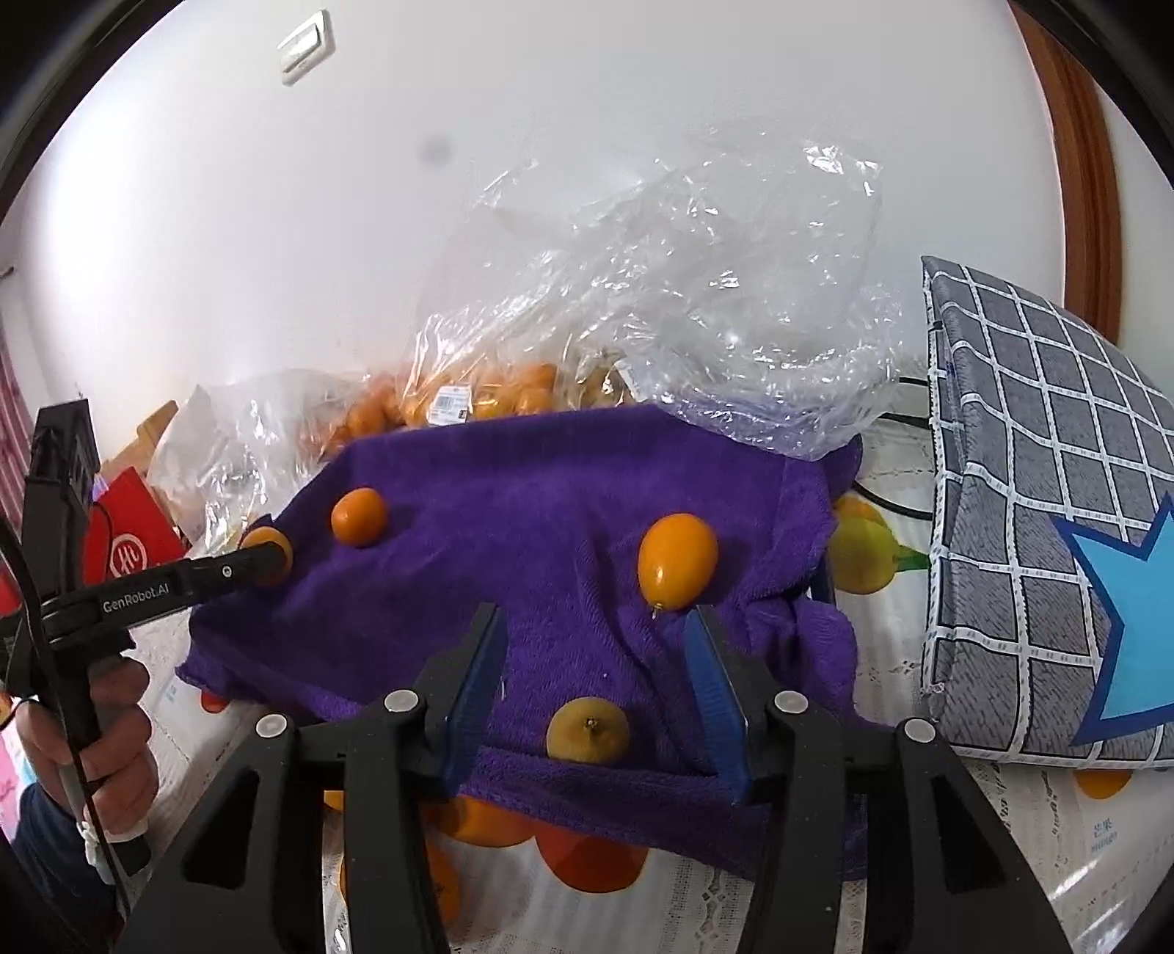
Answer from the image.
If someone slid the dull yellow-green round fruit @ x=588, y=730 over to the purple towel @ x=527, y=514, would it travel up or down in the frame?
up
In the image, is the glossy orange oval fruit @ x=679, y=548 down or up with respect to the dull yellow-green round fruit @ x=588, y=730?
up
Is the glossy orange oval fruit @ x=679, y=548 too wide for the robot's fingers, which open to 1 cm?
yes
With respect to the glossy orange oval fruit @ x=679, y=548, where is the purple towel @ x=527, y=514 in depth from the camera: farther or closer?
farther
